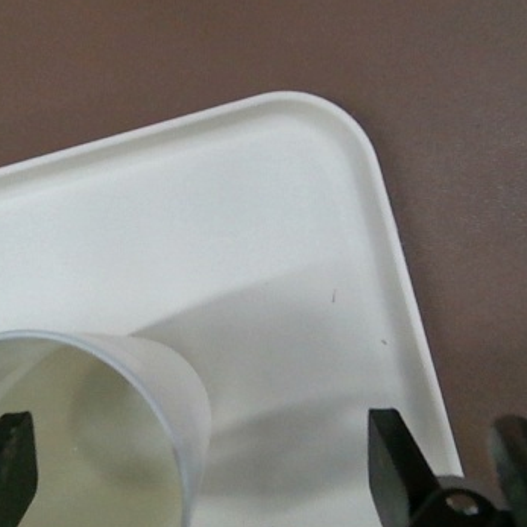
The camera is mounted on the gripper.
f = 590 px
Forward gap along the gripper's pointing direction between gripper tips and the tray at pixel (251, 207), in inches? 2.2 in.
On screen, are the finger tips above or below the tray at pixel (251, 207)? Below.
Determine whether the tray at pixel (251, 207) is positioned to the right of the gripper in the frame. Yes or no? Yes.
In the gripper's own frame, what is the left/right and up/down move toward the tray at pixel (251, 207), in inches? Right: 0.6 in, then up: 2.1 in.
